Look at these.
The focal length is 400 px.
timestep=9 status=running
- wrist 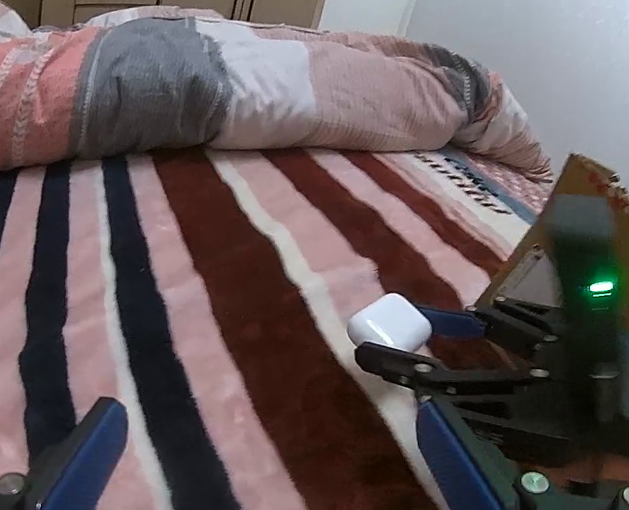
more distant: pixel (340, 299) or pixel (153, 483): Pixel (340, 299).
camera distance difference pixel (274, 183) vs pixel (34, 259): 20.2 cm.
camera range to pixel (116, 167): 43.4 cm.
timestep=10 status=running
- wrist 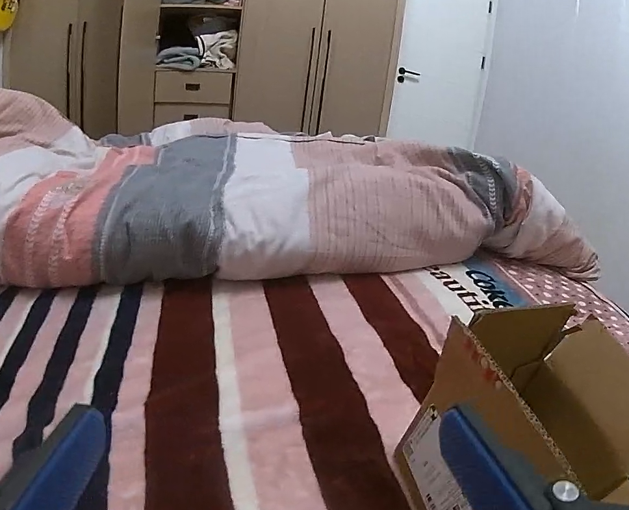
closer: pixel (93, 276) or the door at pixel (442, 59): Pixel (93, 276).
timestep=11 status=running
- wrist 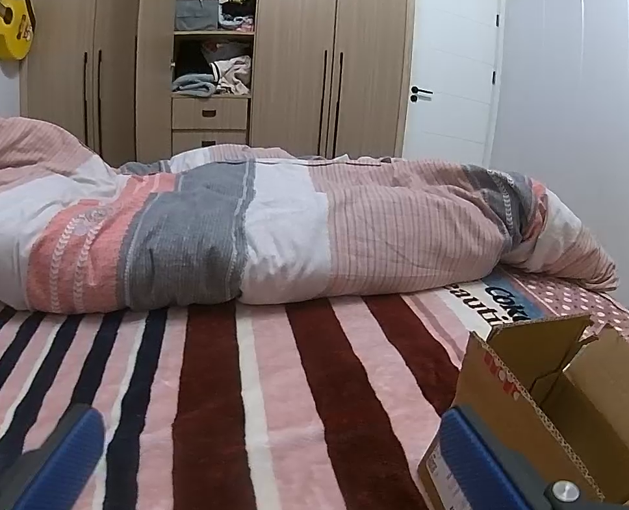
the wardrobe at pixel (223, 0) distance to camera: 176.2 cm.
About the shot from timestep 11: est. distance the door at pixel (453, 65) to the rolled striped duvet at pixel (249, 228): 266.5 cm.
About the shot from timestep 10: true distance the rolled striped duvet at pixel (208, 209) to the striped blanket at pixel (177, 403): 29.9 cm.
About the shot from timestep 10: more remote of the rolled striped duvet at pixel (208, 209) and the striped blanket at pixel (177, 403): The rolled striped duvet.
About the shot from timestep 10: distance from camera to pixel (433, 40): 250.1 cm.
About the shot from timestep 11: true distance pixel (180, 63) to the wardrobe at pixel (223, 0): 42.2 cm.
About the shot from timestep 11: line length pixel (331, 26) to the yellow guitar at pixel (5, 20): 165.4 cm.
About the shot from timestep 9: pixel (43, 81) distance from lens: 34.1 cm.
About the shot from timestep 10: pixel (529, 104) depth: 229.0 cm.
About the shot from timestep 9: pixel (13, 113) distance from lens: 32.4 cm.
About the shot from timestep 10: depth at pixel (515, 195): 76.4 cm.
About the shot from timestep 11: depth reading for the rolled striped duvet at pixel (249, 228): 61.1 cm.
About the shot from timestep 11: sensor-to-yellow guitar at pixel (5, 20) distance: 121.1 cm.
